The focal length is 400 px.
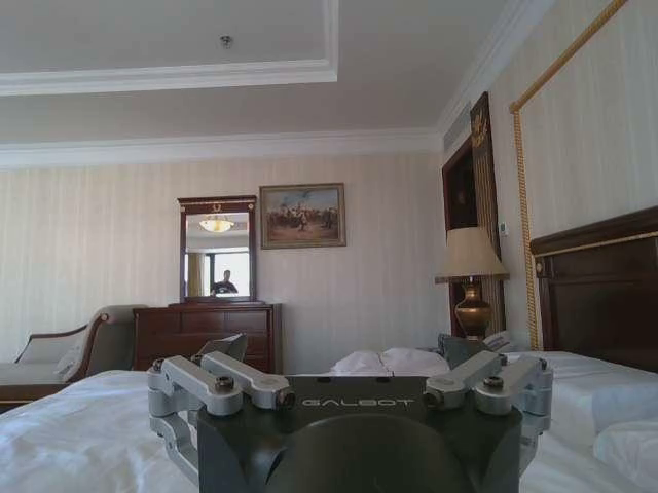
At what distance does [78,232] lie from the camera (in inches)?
152.18

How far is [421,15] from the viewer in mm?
2291

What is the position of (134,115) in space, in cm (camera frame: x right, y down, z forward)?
(-160.7, -111.7, 336.5)

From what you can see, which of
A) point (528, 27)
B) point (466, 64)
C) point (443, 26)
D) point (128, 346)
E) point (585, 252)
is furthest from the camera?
point (128, 346)

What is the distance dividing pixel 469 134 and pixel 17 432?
10.203ft

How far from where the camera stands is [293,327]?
12.211 ft

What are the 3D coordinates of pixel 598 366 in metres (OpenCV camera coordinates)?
(0.931, 0.403, 1.360)

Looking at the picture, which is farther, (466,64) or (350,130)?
(350,130)

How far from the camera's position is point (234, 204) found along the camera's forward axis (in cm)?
380.6

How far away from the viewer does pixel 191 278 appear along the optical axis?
12.327ft

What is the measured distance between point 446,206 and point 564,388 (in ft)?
8.87

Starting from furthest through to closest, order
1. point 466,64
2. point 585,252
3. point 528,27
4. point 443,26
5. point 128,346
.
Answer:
point 128,346 > point 466,64 > point 443,26 > point 528,27 > point 585,252

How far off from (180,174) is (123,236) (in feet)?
2.66

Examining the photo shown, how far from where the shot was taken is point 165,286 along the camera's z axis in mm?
3795

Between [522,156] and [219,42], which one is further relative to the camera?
[219,42]

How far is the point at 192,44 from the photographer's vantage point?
2.65 m

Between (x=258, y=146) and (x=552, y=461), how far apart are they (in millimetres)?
3728

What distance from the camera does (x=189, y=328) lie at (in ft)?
10.71

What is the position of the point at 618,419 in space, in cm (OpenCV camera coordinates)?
(74.5, 43.7, 101.6)

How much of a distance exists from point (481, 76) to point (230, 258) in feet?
8.36

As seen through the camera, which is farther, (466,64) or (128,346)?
(128,346)

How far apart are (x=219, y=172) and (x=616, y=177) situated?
3247mm

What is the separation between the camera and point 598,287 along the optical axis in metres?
1.55
